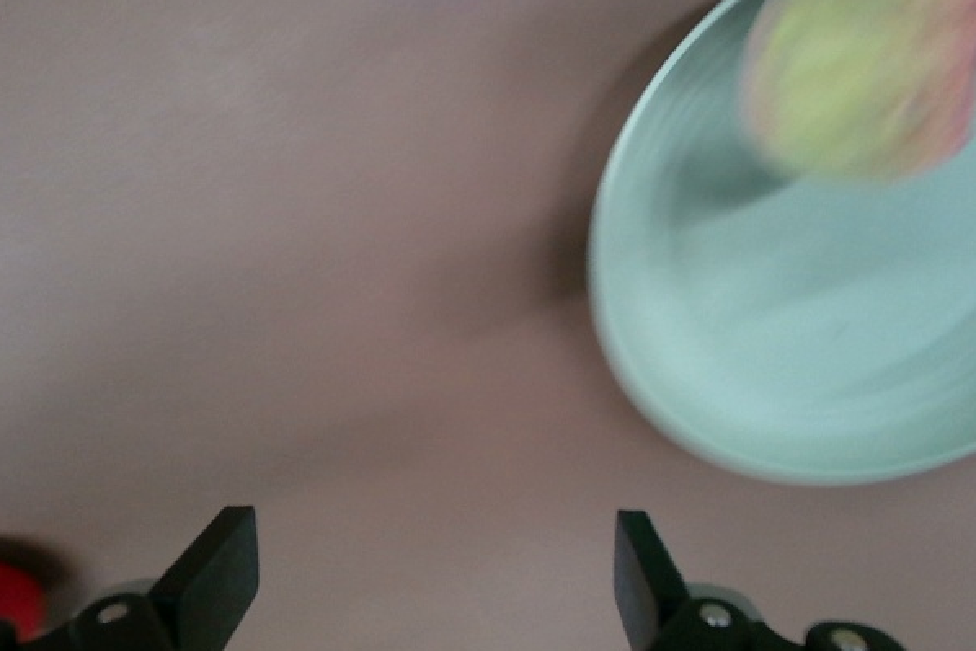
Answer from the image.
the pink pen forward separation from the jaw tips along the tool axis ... not in frame
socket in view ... nope
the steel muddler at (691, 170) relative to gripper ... can't see any steel muddler
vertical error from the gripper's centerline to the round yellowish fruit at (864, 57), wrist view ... 124 mm up
